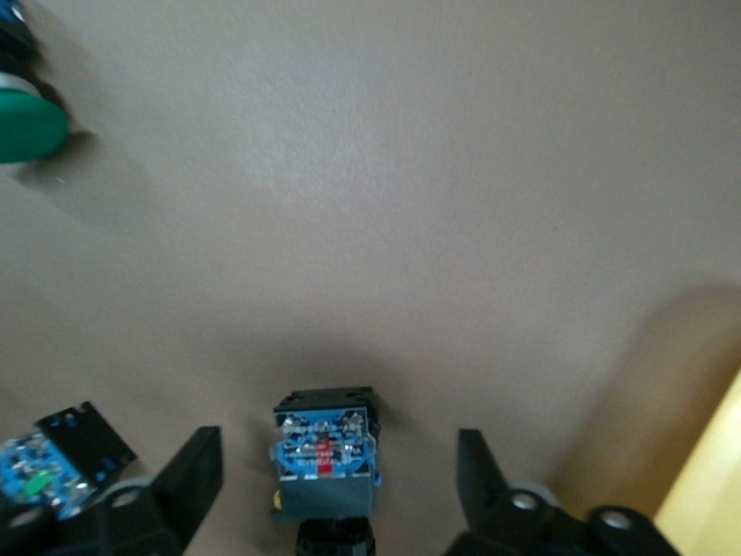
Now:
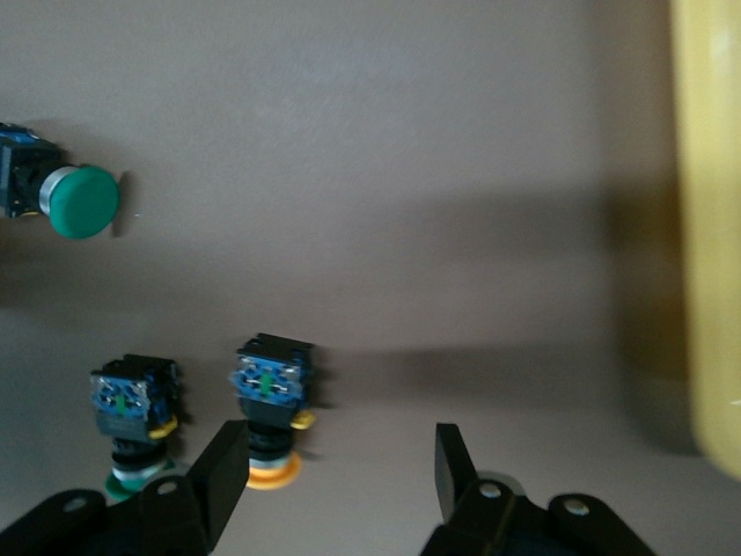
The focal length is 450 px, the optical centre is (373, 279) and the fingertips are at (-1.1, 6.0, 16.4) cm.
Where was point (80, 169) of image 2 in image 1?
[36, 93]
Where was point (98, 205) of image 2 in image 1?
[23, 141]
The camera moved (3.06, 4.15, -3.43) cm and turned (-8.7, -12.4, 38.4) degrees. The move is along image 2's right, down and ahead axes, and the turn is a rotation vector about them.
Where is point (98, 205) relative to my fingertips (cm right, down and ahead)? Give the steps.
Match in image 1: (23, 141)
Lens distortion: small
Corrected for the turn = (23, 141) rotated by (8.7, 12.4, -38.4) degrees = (121, 287)
Parallax in y = 287 - 205 = 82 px
Pixels from centre = 287 - 279 = 8 px
Depth = (focal length * move down - pixels from centre * move ahead) / parallax = (450 * 4.15 - 8 * (-3.43)) / 82 = (1867.5 - (-27.44)) / 82 = 1894.94 / 82 = 23.1 cm
Right of the camera = (x - centre x) * depth / focal length = (98 - 373) * 23.1 / 450 = -14.1 cm
Down from the camera = (y - centre y) * depth / focal length = (205 - 279) * 23.1 / 450 = -3.8 cm
From the fingertips = (right, down, depth) - fingertips = (-14.1, -3.8, 23.1) - (-1.1, 6.0, 16.4) = (-13.0, -9.8, 6.7) cm
Between the fingers? no
